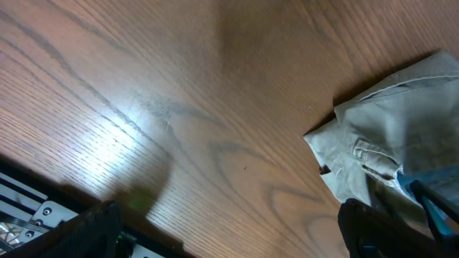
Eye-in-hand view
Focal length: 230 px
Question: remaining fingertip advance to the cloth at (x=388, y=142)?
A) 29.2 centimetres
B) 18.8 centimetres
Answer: B

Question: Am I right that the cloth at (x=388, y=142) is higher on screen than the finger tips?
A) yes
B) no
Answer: A

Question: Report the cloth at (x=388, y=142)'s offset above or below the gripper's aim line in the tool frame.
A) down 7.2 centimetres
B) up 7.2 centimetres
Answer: A

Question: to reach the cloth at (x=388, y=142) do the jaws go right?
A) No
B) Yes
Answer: B

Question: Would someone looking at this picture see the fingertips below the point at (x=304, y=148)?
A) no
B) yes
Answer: B

